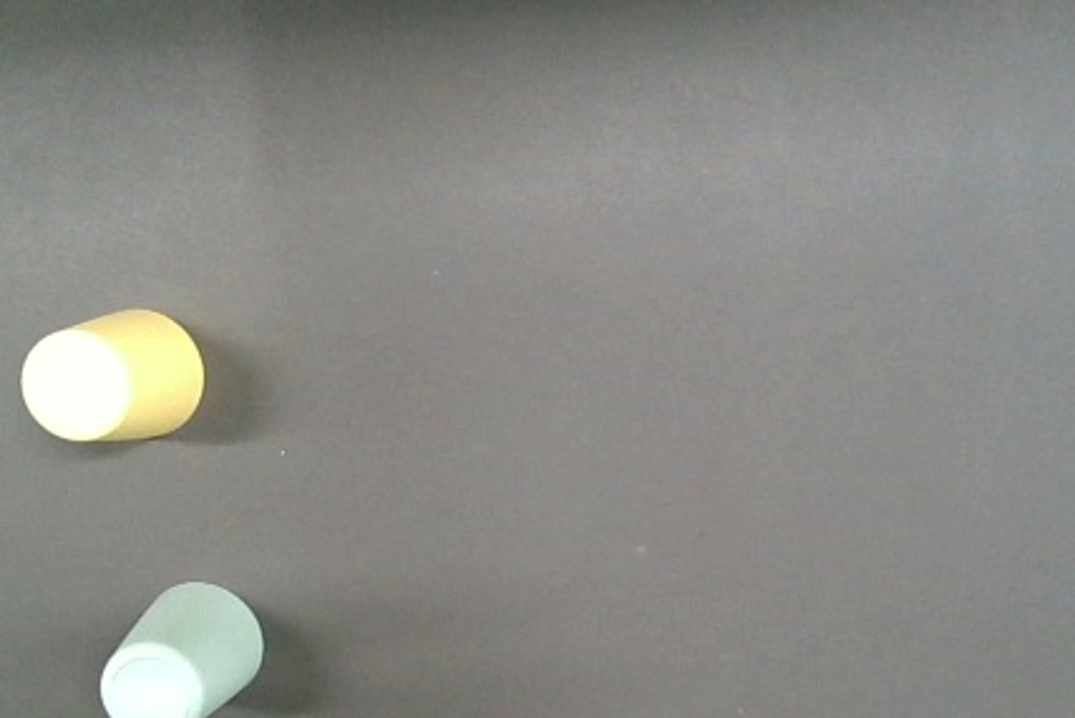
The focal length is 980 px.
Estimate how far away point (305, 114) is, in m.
0.55
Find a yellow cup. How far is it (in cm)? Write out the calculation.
Position in the image: (117, 376)
Opposite edges: (21, 375), (202, 375)
Span in the image = 202 − 21 = 181 px
Real span ≈ 10.0 cm
Depth = focal length × real span / span in the image = 980 × 10.0 / 181 = 54.1 cm
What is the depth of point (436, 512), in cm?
59.0
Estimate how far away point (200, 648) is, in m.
0.54
